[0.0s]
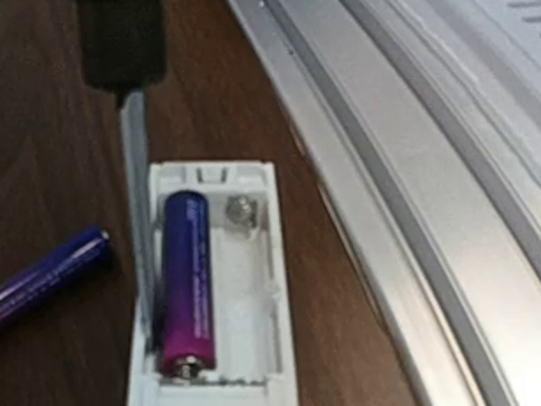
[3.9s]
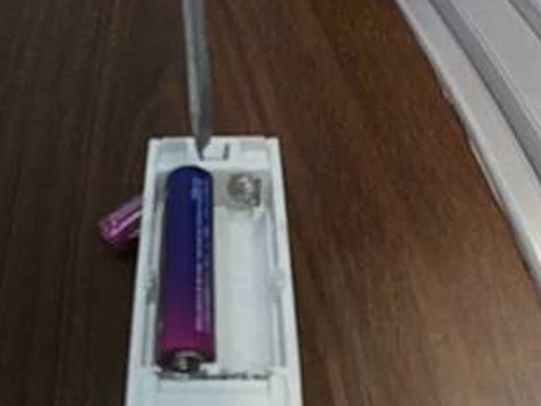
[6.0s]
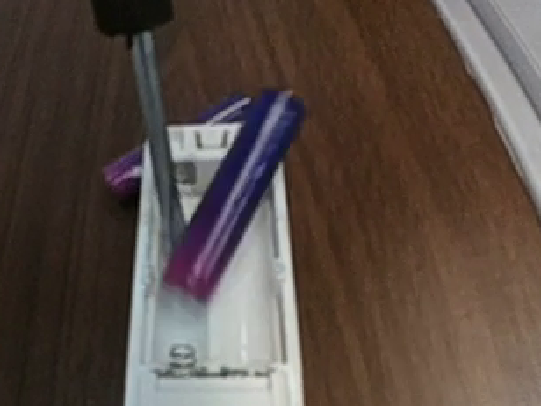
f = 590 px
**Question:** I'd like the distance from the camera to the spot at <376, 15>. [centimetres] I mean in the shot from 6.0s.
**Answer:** 18.5 centimetres.

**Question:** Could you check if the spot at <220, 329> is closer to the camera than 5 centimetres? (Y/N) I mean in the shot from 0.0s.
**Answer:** N.

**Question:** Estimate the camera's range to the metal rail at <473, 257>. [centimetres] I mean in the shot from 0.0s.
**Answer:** 14.3 centimetres.

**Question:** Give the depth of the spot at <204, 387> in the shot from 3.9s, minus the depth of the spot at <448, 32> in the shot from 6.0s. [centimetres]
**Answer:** -8.5 centimetres.

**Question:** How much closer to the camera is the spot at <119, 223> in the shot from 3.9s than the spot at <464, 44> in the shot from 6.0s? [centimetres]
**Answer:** 2.7 centimetres.

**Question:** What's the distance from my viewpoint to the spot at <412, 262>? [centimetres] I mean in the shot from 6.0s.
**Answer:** 12.8 centimetres.

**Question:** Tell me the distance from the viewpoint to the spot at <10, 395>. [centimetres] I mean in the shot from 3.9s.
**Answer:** 12.8 centimetres.

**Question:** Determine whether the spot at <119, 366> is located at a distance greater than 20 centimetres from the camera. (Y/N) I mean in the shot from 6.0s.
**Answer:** N.

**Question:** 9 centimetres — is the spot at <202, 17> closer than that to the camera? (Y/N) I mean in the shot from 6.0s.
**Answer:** N.

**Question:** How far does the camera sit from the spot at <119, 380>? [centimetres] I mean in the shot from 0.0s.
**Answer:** 12.8 centimetres.

